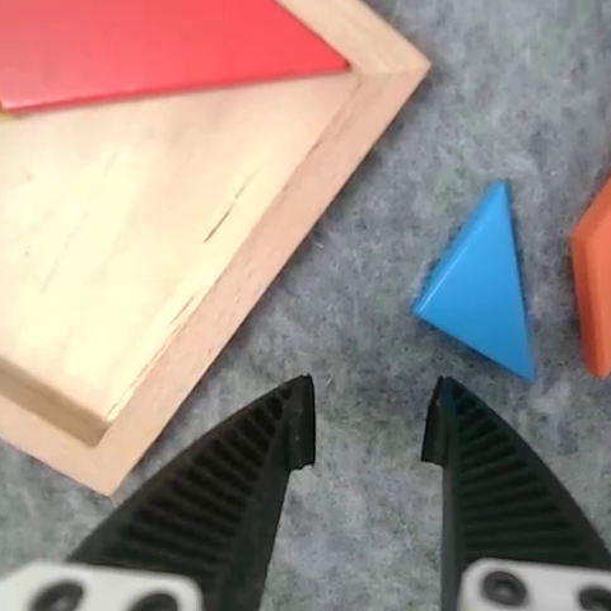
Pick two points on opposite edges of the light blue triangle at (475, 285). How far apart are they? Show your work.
Actual size ~ 2.3 cm
Edges: (418, 294), (520, 279)
Apparent size = sqrt((520 - 418)**2 + (294 - 279)**2) = 103 px
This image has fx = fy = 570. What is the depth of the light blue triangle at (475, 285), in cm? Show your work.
Distance = focal length * actual size / apparent size = 570 * 2.3 / 103 = 12.7 cm
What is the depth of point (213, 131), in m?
0.122
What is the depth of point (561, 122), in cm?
12.8
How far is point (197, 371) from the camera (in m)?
0.130
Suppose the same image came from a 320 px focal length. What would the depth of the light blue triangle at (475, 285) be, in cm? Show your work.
Distance = focal length * actual size / apparent size = 320 * 2.3 / 103 = 7.1 cm
